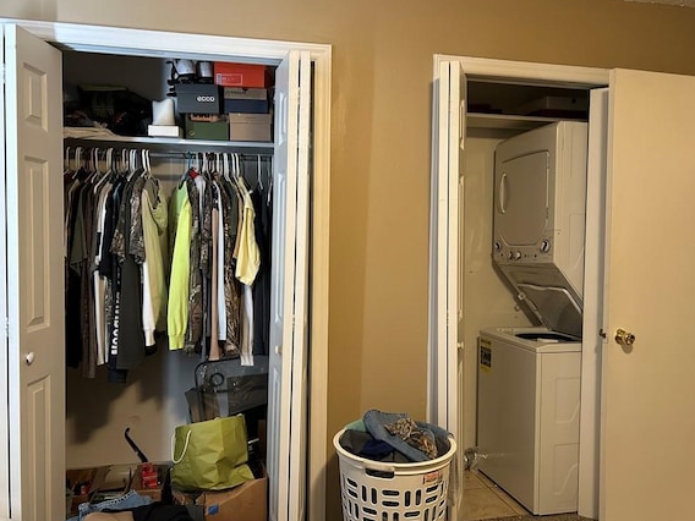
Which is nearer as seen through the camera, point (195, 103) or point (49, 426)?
point (49, 426)

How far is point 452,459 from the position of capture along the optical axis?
7.07 ft

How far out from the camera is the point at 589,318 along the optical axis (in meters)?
2.77

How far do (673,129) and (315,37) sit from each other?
5.20 feet

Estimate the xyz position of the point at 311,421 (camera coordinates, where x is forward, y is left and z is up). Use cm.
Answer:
(245, 15, -67)

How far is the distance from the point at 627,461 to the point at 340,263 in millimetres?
1519

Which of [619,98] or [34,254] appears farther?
[619,98]

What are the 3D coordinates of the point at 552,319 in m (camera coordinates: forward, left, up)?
(3.21, -1.12, -0.32)

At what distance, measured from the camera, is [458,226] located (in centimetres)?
235

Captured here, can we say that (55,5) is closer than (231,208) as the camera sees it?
Yes

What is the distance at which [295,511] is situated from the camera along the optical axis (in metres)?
2.23

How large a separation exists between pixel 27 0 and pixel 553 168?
2.29m

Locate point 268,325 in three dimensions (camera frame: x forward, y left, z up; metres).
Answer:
(2.83, 0.38, -0.31)

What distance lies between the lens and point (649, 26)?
2710 mm

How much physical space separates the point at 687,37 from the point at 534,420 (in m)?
1.95

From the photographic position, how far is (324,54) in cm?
238

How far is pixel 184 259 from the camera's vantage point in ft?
8.96

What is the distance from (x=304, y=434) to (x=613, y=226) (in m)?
1.57

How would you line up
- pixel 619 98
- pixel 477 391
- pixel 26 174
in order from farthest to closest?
pixel 477 391 → pixel 619 98 → pixel 26 174

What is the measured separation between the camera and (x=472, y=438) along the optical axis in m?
3.46

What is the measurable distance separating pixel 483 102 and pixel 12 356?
2.74 metres

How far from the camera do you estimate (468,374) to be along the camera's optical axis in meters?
3.43

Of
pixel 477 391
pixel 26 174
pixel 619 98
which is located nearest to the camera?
pixel 26 174
